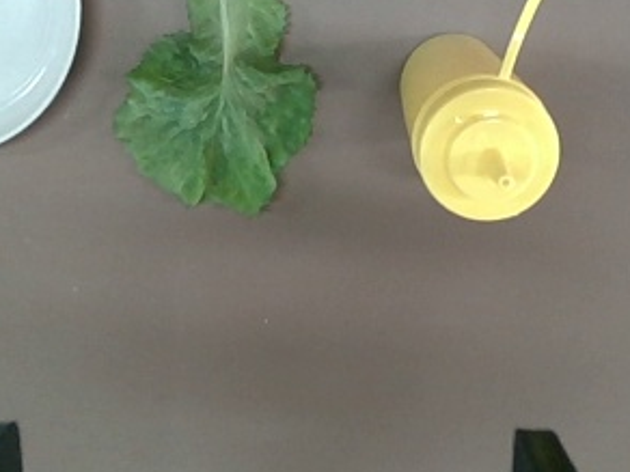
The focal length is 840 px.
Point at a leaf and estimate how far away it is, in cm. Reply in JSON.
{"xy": [212, 119], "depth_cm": 51.8}
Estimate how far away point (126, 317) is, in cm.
57.6
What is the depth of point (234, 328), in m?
0.57
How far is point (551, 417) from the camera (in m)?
0.58
